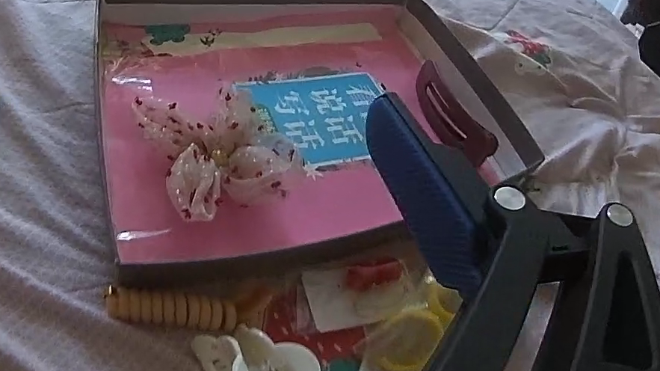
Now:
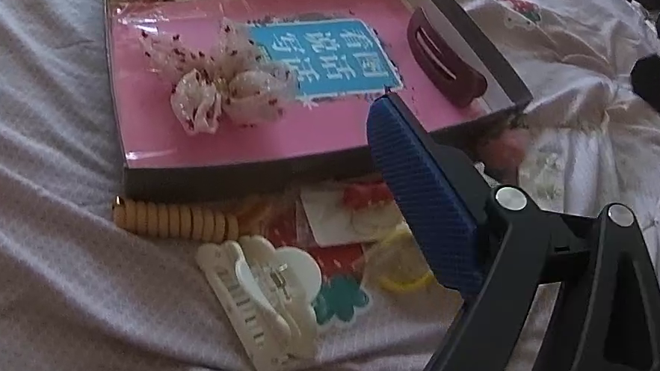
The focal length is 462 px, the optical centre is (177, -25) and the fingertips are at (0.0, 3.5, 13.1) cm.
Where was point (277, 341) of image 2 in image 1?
out of view
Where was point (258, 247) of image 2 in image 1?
[257, 342]
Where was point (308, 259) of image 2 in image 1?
[307, 354]
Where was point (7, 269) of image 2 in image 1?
out of view
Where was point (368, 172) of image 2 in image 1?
[373, 246]
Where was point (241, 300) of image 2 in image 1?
out of view
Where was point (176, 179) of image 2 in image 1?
[171, 269]
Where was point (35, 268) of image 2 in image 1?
[24, 358]
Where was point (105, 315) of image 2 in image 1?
out of view
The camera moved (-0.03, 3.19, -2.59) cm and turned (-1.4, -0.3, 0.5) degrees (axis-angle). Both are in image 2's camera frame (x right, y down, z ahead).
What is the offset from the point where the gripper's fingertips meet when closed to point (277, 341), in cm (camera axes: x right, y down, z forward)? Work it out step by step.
Match in image 1: out of view, so can't triangulate
Depth ~ 14.2 cm
Right of the camera ~ 4.1 cm
Down from the camera ~ 15.1 cm
From the fingertips = (right, down, depth) - fingertips = (4.1, 15.1, 14.2) - (0.0, 3.5, 13.1) = (4.1, 11.6, 1.1) cm
Between the fingers? no
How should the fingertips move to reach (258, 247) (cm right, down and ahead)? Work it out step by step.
Match in image 1: (257, 342)
Lens distortion: too large to triangulate
Depth ~ 17.8 cm
Right of the camera ~ 3.6 cm
Down from the camera ~ 12.2 cm
From the fingertips = (right, down, depth) - fingertips = (3.6, 12.2, 17.8) - (0.0, 3.5, 13.1) = (3.6, 8.7, 4.7) cm
Between the fingers? no
